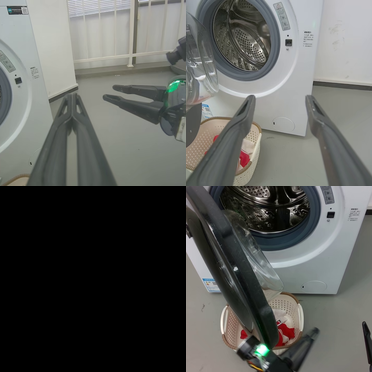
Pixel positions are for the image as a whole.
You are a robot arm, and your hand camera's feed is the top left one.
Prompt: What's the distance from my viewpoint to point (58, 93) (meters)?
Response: It's 1.3 metres away.

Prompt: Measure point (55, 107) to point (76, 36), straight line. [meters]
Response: They're about 1.2 metres apart.

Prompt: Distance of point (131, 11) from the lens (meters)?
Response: Around 1.6 metres.

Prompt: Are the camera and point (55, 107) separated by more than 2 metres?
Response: No.

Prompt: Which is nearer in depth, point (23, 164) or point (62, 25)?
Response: Closer: point (23, 164)

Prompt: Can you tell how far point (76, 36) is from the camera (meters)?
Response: It's about 1.8 metres away.

